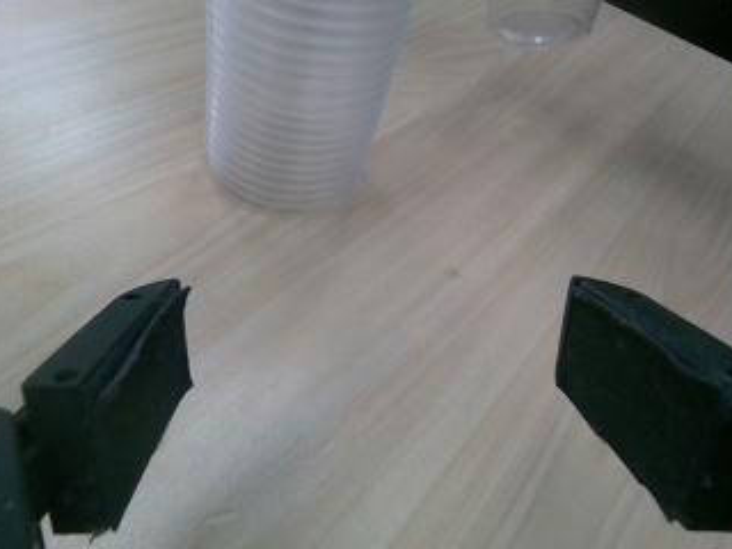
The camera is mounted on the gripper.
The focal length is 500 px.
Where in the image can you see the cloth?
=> not in view
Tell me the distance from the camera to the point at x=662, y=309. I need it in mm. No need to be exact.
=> 84
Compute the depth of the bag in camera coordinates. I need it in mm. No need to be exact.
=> not visible
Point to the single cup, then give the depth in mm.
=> x=540, y=21, 243 millimetres
